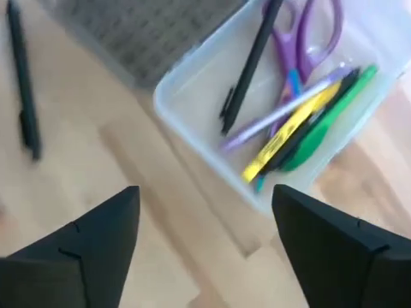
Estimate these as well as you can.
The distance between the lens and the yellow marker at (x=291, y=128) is 23 centimetres.
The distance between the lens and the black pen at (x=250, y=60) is 24 centimetres.
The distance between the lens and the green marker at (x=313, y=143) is 24 centimetres.
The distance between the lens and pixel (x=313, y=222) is 8 centimetres.
